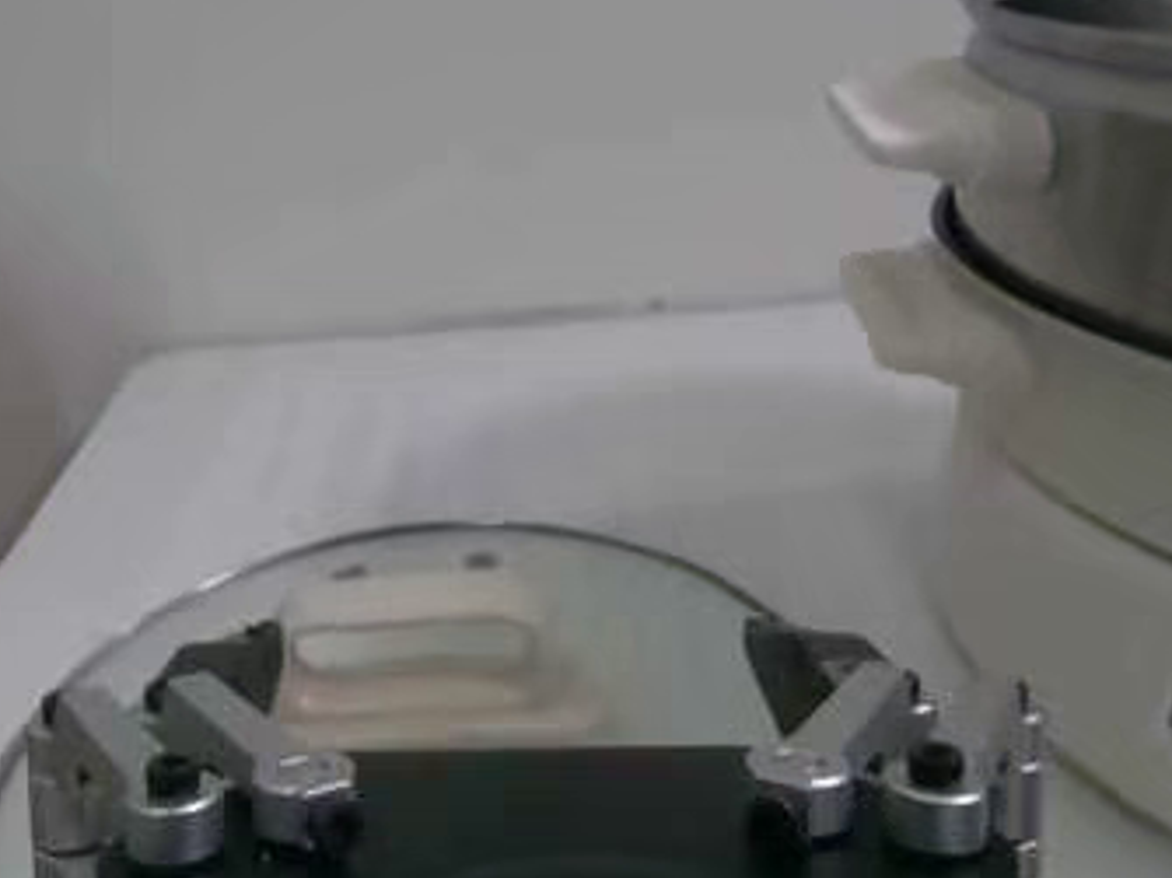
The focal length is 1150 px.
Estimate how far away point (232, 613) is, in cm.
45.1
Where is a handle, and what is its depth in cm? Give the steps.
Position in the image: (932, 120)
Edge pixels: (833, 114), (1046, 128)
Apparent size = sqrt((1046 - 833)**2 + (128 - 114)**2) = 213 px
Physical size ~ 6.0 cm
Distance from the camera = focal length * physical size / apparent size = 1150 * 6.0 / 213 = 32.4 cm
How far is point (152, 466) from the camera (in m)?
0.582
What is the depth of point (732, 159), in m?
0.667
